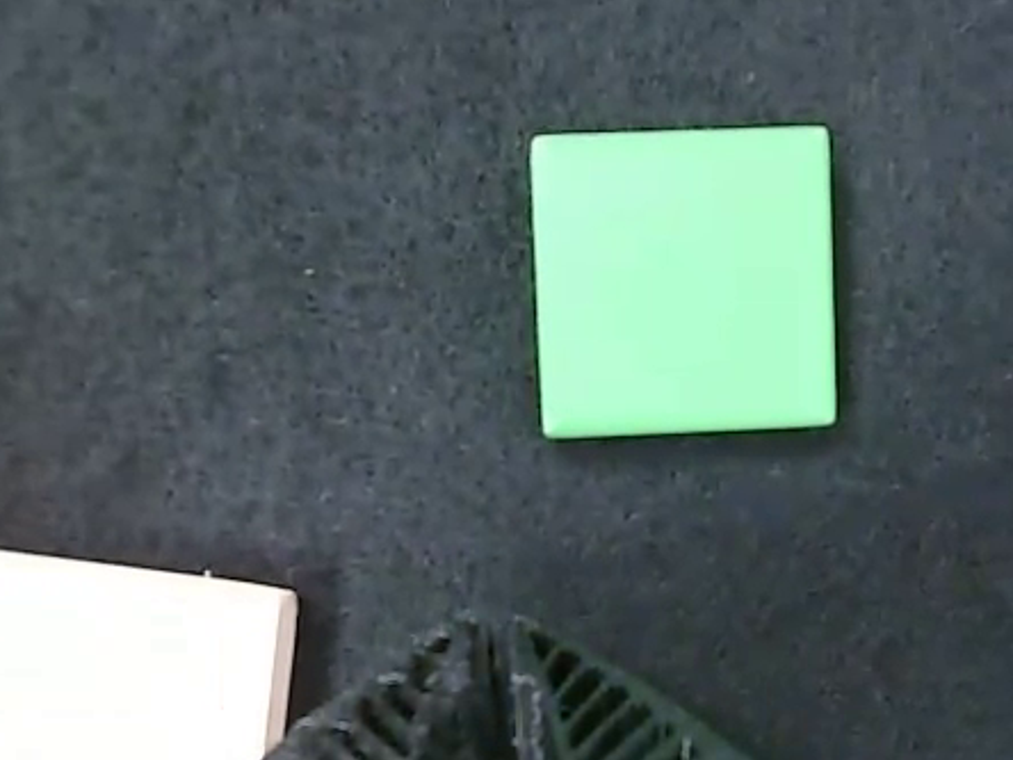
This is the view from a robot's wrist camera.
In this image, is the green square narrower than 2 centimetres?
no
